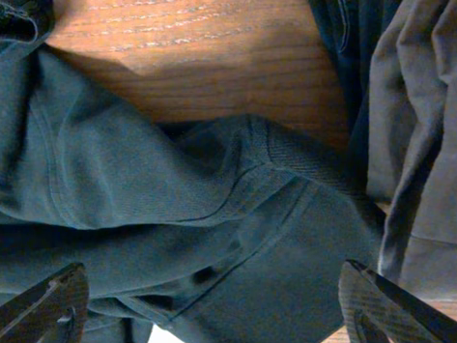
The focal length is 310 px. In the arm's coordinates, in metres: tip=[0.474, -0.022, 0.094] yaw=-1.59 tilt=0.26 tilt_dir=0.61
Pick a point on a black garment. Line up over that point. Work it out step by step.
Black garment: pixel (213, 217)
Where the gripper would land: (234, 204)
Offset right in the picture ≈ -0.012 m
Offset up in the picture ≈ -0.008 m
Picture right, in the arm's axes = (cos(yaw), sin(yaw)) = (cos(-1.59), sin(-1.59)) = (-0.019, -1.000)
Picture up, in the arm's axes = (-sin(yaw), cos(yaw)) = (1.000, -0.019)
Move = offset right × picture right + offset up × picture up = -0.012 × (-0.019, -1.000) + (-0.008) × (1.000, -0.019) = (-0.008, 0.012) m
Target = tip + move = (0.474, -0.022) + (-0.008, 0.012) = (0.466, -0.010) m
Distance to move = √((-0.008)² + 0.012²) = 0.014 m
Already lined up (within 0.02 m)? 0.014 < 0.02, so yes
